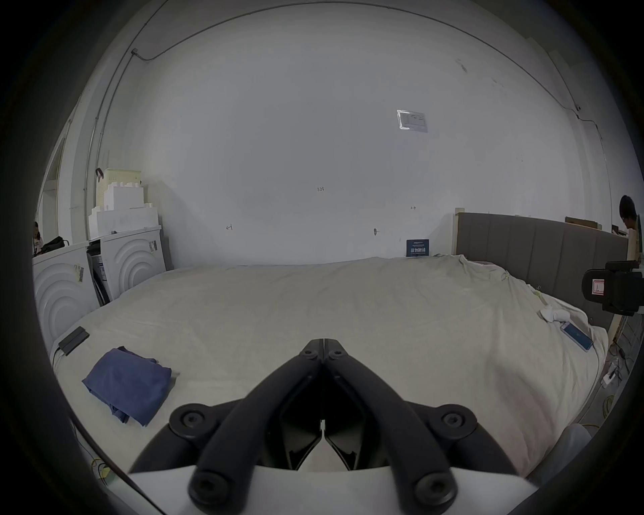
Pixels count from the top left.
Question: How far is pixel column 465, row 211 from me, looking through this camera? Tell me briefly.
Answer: In camera coordinates, pixel column 465, row 211 has a depth of 44.4 inches.

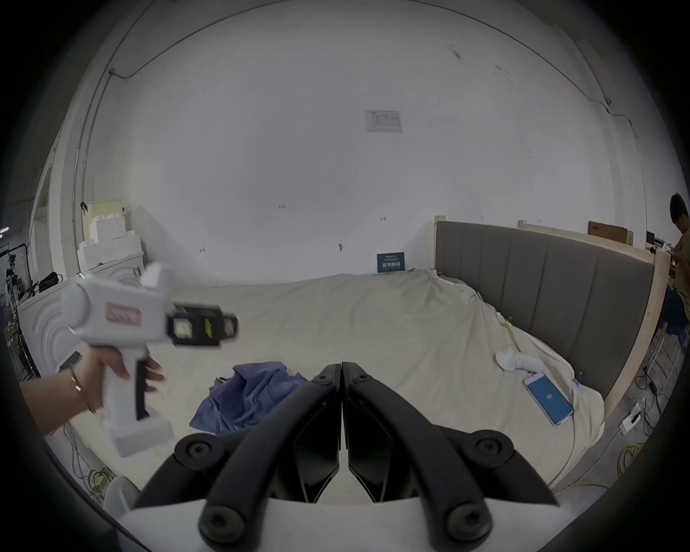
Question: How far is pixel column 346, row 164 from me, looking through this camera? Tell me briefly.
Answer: In camera coordinates, pixel column 346, row 164 has a depth of 43.4 inches.

